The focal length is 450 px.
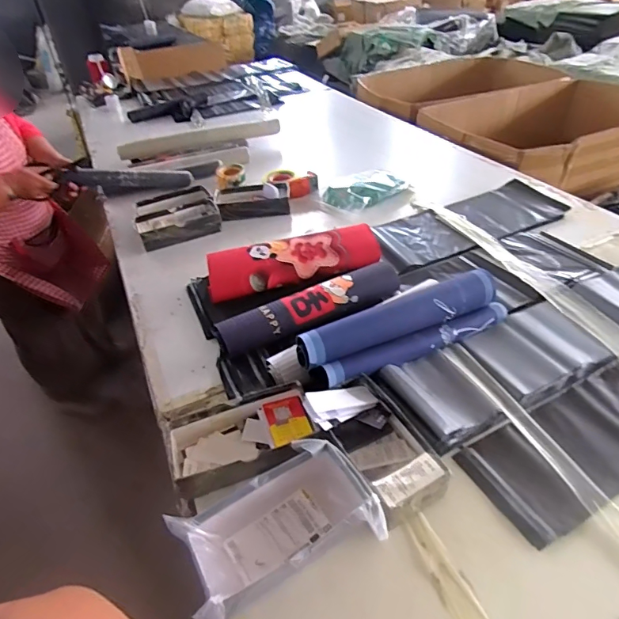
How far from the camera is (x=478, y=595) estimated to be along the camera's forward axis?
0.533 m

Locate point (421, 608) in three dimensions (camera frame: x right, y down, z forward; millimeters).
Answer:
(131, 349, 524)

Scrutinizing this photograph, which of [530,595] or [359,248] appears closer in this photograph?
[530,595]

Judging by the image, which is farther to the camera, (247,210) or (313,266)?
(247,210)

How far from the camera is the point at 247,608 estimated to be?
0.526 m

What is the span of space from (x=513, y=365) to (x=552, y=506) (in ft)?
0.801

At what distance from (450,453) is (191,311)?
58.9 centimetres

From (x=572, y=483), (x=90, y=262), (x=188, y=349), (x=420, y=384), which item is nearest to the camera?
(x=572, y=483)

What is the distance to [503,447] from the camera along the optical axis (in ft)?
2.201

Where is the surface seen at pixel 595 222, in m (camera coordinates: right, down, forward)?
(0.732, -0.224, 1.147)

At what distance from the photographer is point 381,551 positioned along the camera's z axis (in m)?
0.568

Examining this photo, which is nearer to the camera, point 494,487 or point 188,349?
point 494,487

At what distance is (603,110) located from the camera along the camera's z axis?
210.3cm

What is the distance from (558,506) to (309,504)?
333 millimetres

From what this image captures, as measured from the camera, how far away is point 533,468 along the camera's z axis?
0.644 meters

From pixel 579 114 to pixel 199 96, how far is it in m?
1.845

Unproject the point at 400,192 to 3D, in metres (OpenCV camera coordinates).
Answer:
(0.265, -0.341, 1.310)

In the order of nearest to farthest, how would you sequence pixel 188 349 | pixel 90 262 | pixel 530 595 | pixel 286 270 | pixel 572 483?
1. pixel 530 595
2. pixel 572 483
3. pixel 188 349
4. pixel 286 270
5. pixel 90 262

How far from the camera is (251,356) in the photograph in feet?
2.727

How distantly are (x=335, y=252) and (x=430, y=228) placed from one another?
0.309m

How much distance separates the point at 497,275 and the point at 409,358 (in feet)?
1.181

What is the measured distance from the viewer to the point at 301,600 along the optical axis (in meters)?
0.525

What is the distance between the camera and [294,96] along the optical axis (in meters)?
2.135
